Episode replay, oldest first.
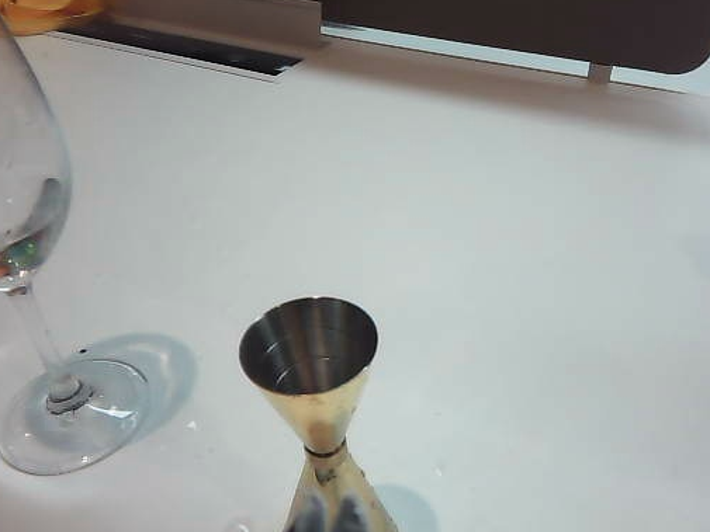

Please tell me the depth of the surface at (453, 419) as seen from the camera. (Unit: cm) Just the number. 32.8
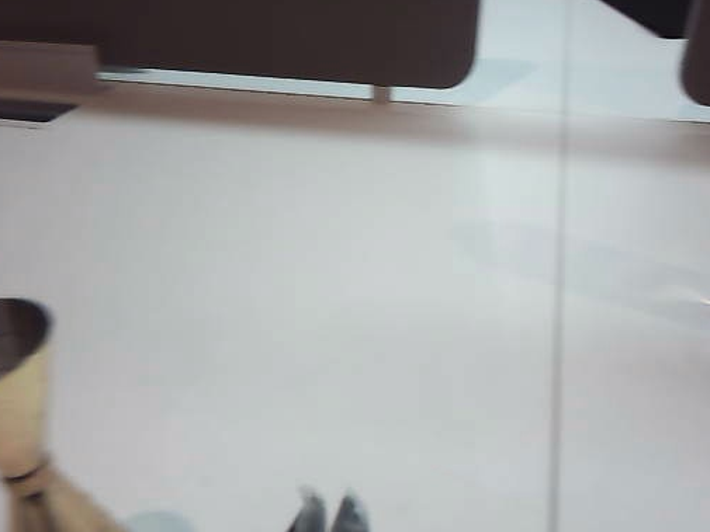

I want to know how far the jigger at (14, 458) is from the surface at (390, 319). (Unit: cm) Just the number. 22.5
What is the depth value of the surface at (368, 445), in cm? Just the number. 30.6
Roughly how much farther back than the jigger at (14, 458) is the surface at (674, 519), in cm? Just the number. 6.6
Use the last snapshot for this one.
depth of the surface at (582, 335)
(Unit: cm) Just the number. 36.7
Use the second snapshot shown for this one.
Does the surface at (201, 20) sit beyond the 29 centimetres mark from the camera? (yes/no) Yes
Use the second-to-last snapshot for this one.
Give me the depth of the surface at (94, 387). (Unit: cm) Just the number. 35.3
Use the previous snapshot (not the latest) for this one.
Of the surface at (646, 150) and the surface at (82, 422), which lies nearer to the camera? surface at (82, 422)
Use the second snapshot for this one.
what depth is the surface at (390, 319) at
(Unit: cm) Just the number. 38.6
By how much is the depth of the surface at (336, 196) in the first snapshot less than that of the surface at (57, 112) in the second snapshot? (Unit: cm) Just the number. 19.9
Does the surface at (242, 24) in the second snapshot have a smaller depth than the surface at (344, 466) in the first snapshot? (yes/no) No
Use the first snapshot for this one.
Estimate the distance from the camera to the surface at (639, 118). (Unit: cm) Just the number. 59.0
